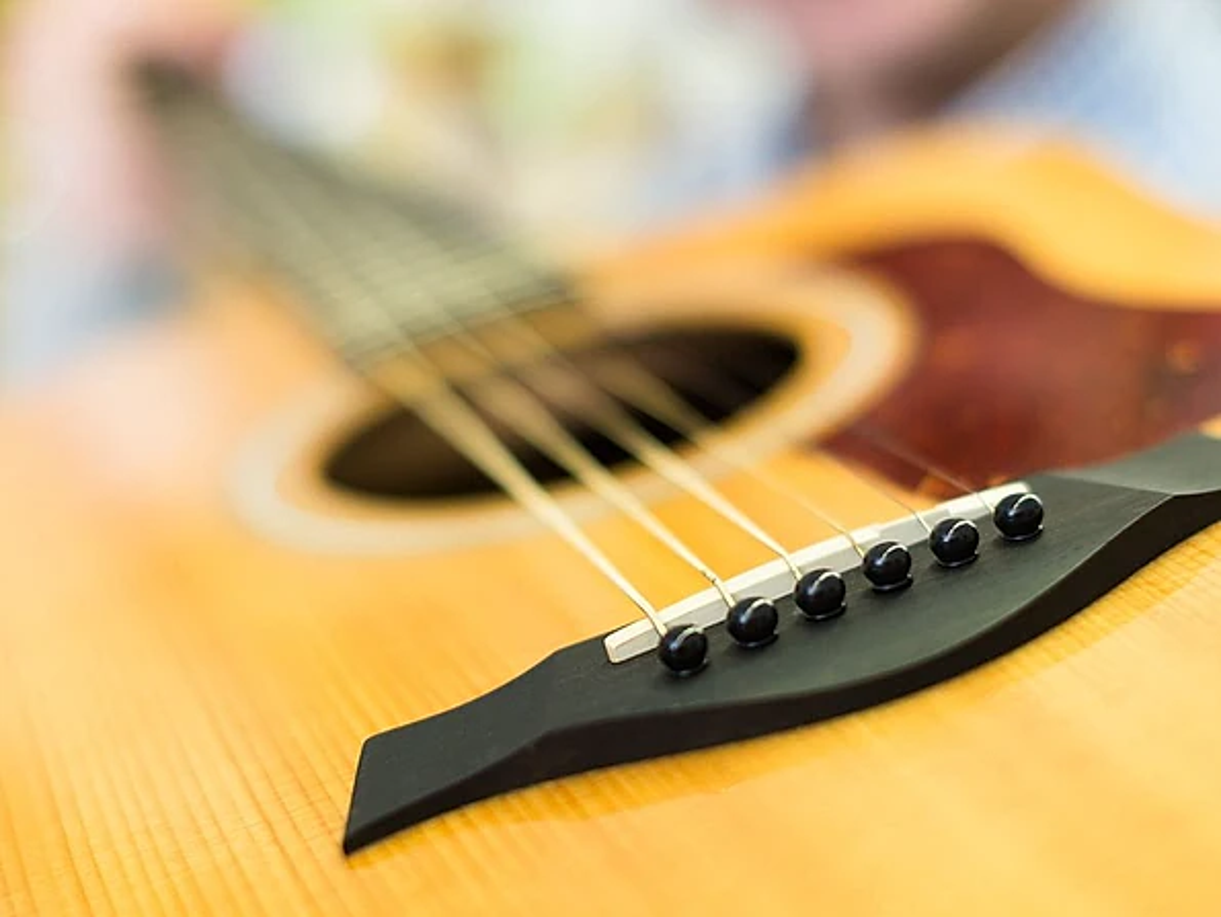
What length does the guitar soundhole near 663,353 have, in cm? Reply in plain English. End to end, the guitar soundhole near 663,353 spans about 9.8 cm.
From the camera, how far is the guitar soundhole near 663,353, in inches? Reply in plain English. The z-distance from the camera to the guitar soundhole near 663,353 is 17.1 in.
